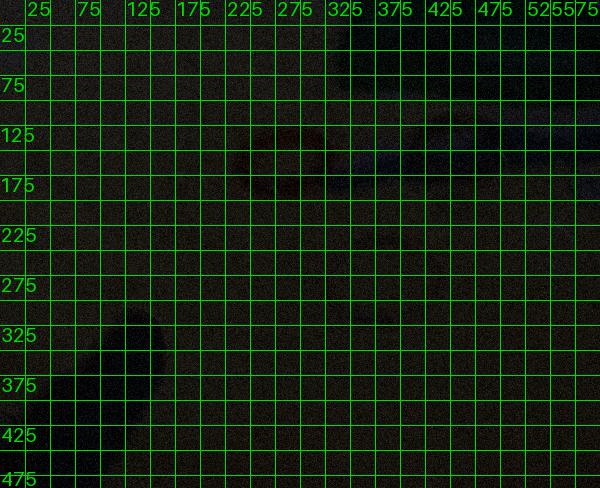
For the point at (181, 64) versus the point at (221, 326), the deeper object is the point at (181, 64).
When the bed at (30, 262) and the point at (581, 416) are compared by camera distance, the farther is the bed at (30, 262).
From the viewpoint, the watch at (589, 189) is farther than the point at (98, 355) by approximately two hundred fifty-nine millimetres.
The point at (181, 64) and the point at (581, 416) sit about four hundred eighty-nine millimetres from each other.
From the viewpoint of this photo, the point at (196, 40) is five hundred seventy-seven millimetres away.
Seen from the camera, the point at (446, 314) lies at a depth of two hundred ninety-four millimetres.
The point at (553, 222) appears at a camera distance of three hundred thirty-five millimetres.
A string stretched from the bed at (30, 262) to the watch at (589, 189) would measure three hundred ninety-eight millimetres.
